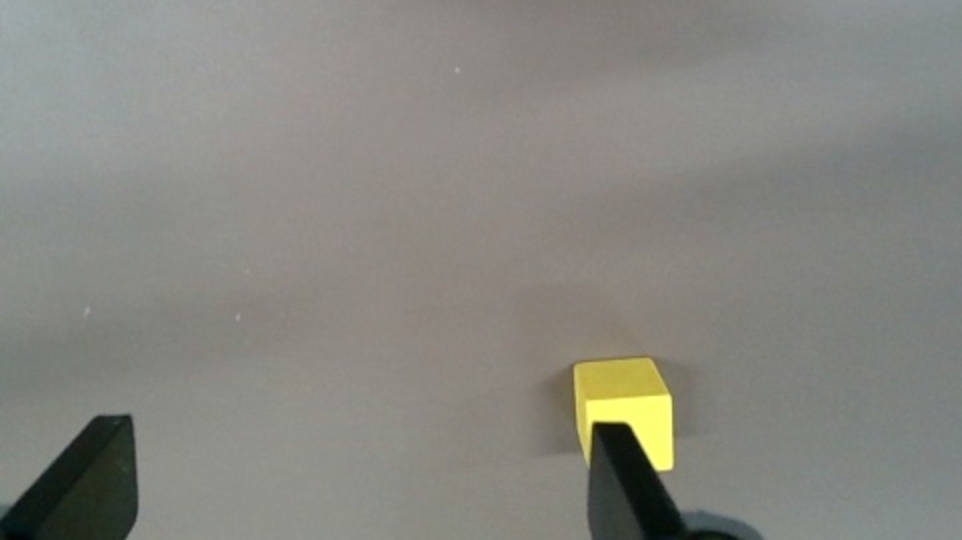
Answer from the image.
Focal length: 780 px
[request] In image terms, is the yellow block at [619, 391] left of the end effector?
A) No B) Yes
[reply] A) No
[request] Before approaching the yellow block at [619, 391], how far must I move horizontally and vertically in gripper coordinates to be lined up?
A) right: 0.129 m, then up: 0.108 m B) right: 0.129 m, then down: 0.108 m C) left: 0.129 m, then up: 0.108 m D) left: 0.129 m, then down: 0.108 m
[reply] B) right: 0.129 m, then down: 0.108 m
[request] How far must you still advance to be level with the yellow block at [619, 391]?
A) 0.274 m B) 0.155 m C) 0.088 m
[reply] A) 0.274 m
